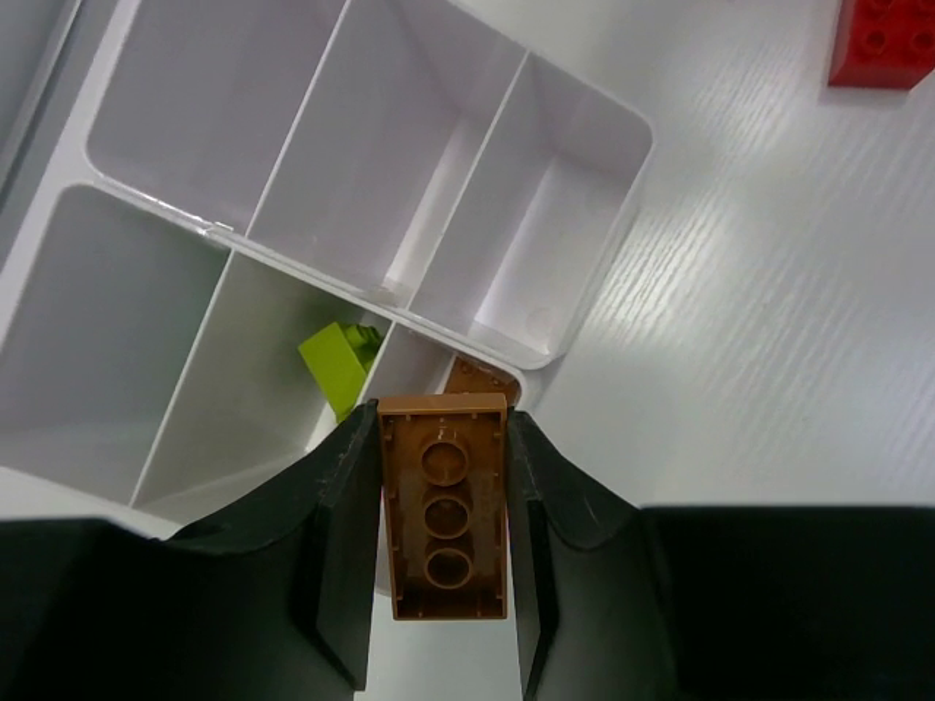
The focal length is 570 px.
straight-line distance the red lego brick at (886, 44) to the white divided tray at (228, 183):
10.2 inches
